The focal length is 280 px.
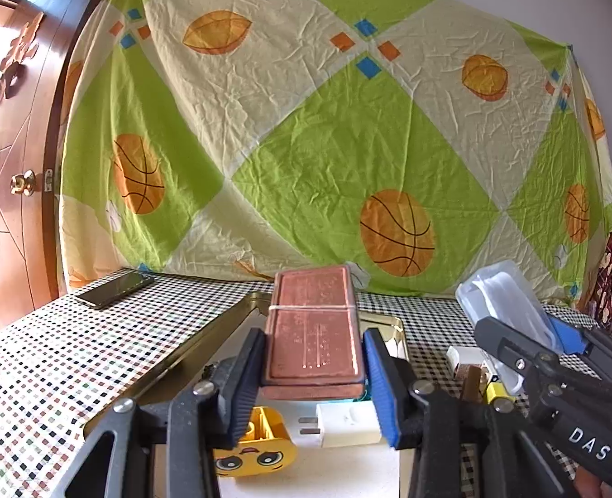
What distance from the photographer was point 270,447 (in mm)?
132

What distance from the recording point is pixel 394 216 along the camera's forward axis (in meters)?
0.475

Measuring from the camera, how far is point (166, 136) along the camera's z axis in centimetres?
44.9

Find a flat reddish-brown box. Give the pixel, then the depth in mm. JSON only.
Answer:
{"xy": [311, 327], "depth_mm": 120}

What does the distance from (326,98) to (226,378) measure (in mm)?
469

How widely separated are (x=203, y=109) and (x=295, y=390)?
1.611 feet

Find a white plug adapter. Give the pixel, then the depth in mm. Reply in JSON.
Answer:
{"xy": [349, 424], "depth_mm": 174}

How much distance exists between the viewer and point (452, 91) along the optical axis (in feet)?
1.396

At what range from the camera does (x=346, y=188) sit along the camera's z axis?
46.6 centimetres

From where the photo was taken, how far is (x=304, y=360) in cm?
10.6

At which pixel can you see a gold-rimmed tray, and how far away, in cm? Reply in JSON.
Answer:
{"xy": [213, 340], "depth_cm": 26.7}

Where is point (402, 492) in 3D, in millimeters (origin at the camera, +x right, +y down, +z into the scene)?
(65, 164, 124)

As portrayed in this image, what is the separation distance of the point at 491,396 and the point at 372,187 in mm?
372

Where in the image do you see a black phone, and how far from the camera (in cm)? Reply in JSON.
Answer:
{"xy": [113, 288], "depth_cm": 39.7}

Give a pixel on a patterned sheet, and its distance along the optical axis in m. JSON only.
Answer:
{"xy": [322, 137], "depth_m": 0.445}

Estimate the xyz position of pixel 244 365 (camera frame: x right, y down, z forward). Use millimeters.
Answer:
(-22, 40, 89)

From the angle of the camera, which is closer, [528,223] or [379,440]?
[379,440]

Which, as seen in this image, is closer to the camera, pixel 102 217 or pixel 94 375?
pixel 94 375

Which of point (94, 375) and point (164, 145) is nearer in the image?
point (94, 375)

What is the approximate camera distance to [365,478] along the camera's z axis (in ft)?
0.459

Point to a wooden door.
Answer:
(9,159)

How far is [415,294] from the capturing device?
522 mm

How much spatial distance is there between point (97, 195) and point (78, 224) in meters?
0.083
